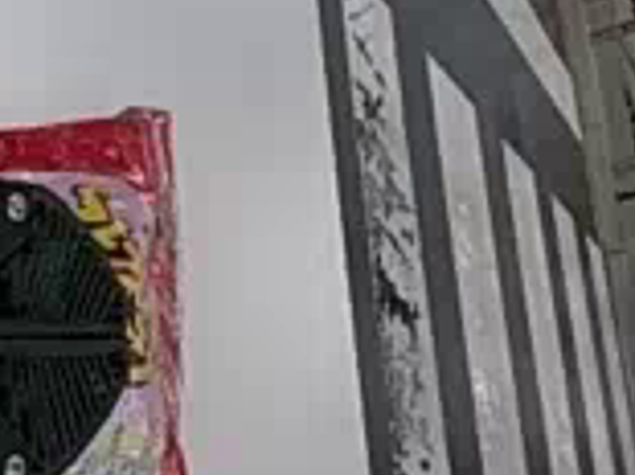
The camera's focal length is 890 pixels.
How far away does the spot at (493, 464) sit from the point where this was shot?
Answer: About 120.7 in.
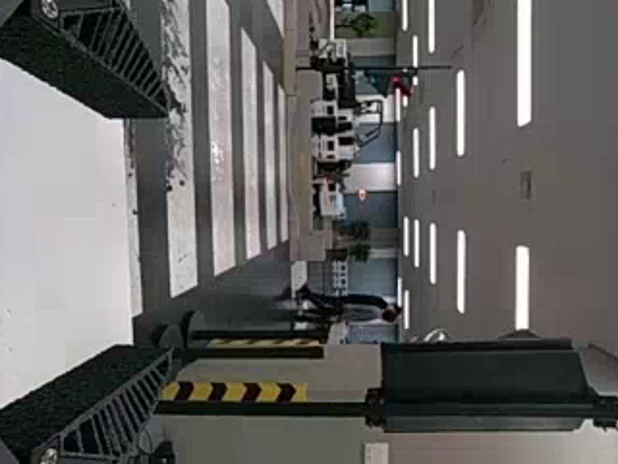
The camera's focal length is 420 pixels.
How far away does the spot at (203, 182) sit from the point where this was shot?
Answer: About 118.7 in.
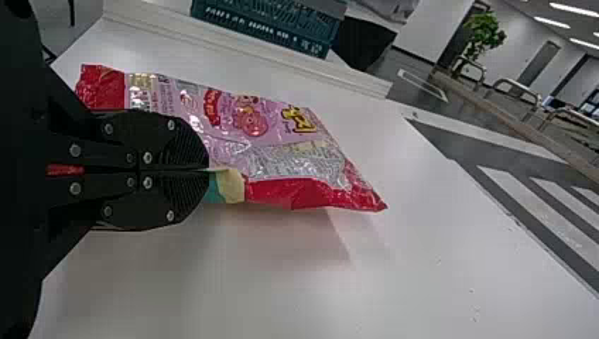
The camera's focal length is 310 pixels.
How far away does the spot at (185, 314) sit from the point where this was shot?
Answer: About 6.8 in.
